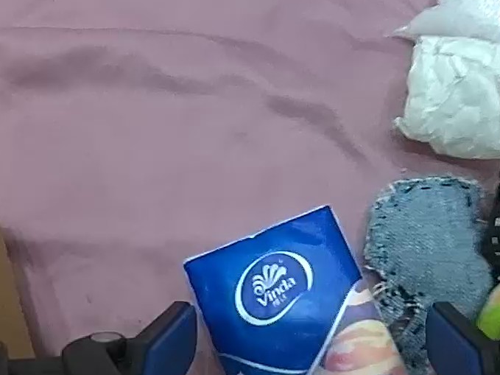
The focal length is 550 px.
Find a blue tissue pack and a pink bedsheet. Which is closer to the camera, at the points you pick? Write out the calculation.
Blue tissue pack: pixel (316, 373), depth ≈ 15.8 cm
Pink bedsheet: pixel (124, 27), depth ≈ 23.0 cm
Depths: 15.8 < 23.0
Answer: blue tissue pack
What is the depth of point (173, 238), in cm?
19.4
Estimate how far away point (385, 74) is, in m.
0.232
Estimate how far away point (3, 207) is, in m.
0.192
